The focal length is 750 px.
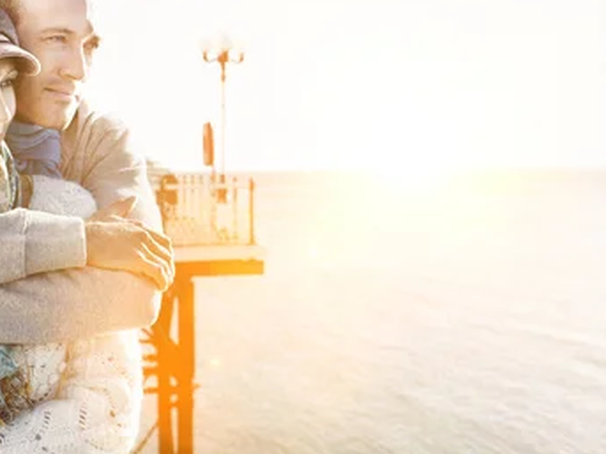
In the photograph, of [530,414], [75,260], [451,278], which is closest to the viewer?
[75,260]

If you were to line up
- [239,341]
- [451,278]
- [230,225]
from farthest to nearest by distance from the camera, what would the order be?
[451,278] > [239,341] > [230,225]

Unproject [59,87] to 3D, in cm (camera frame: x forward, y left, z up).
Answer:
(197, 66, 38)

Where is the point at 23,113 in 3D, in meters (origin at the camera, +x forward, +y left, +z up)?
(2.02, 0.77, 0.31)

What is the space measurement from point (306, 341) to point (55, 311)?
4558 cm

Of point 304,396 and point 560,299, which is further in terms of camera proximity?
point 560,299

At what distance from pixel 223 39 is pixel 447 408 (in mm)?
22262

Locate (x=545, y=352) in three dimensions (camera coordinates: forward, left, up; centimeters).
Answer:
(4298, -1358, -699)

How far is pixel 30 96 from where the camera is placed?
6.44 ft

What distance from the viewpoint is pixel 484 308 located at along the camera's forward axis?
184 feet

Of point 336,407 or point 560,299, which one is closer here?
point 336,407

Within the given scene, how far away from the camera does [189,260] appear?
12431 mm

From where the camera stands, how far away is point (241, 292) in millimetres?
68999

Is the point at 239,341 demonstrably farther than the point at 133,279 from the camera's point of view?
Yes

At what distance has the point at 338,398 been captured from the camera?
3436cm

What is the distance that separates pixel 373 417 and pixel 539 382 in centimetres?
1021

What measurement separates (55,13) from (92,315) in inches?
31.2

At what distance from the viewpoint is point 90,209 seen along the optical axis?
2.03 metres

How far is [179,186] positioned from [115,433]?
40.4 feet

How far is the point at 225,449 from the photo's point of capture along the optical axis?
27453mm

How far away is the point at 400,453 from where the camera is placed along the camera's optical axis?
2752 centimetres

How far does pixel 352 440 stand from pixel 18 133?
28202 millimetres

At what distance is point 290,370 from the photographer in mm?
39607
